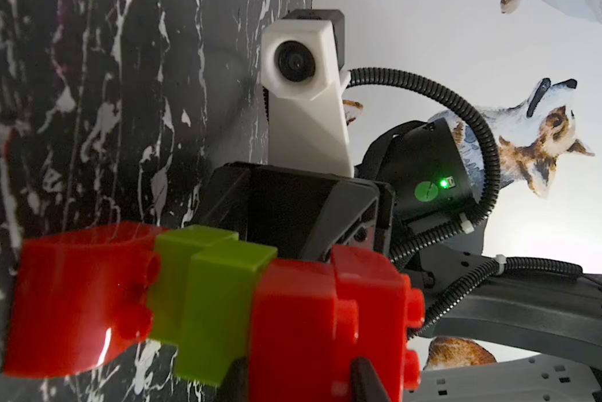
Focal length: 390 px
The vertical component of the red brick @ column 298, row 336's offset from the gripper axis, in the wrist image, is 1.4 cm up.
